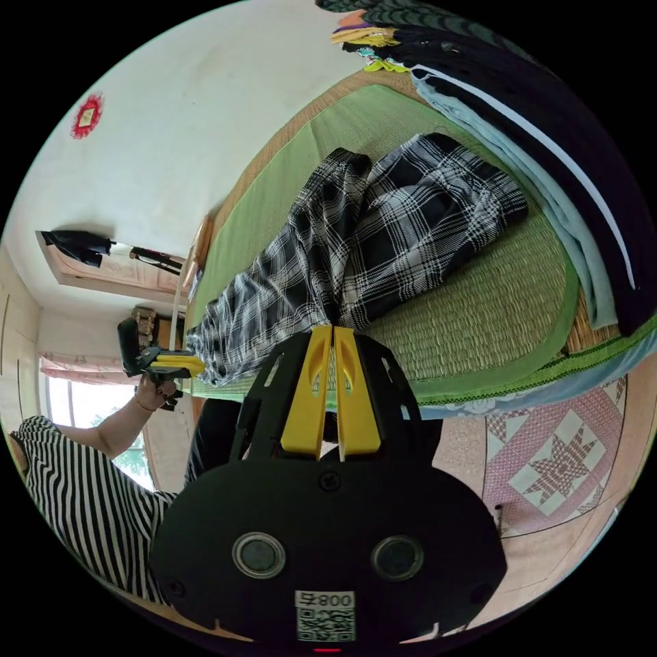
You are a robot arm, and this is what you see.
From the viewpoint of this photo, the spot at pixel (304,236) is 245 mm away.
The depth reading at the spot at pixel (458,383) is 126 mm.
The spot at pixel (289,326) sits 262 mm from the camera.
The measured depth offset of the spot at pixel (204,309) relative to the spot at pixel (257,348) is 389 mm.
